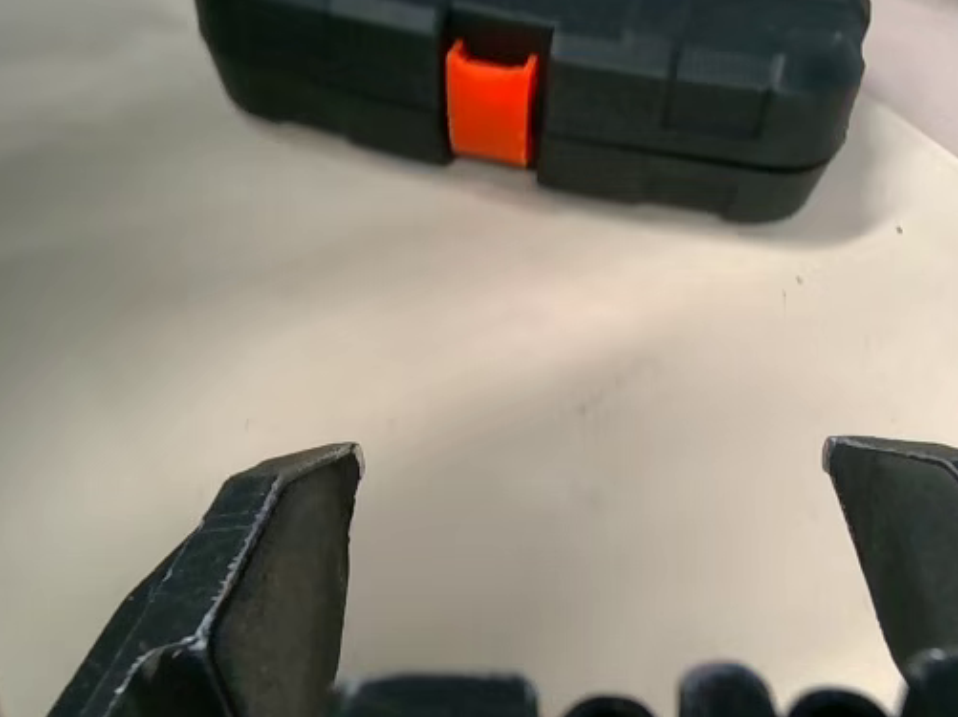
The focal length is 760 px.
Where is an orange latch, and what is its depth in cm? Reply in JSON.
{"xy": [488, 94], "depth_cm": 22.7}
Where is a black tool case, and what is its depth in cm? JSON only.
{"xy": [704, 100], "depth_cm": 22.1}
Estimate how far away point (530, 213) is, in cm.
24.2
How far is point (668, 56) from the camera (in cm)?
21.6
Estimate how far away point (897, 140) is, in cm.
27.9
